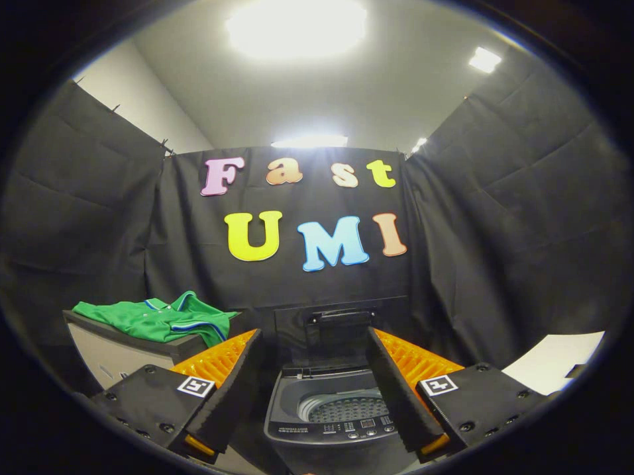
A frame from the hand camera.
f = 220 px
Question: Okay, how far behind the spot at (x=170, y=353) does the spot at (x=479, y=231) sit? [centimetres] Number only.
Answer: 65.2

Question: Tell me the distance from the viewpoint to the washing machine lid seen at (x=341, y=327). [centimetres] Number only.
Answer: 49.1

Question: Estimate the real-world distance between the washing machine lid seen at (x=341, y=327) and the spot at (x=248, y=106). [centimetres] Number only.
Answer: 184.2

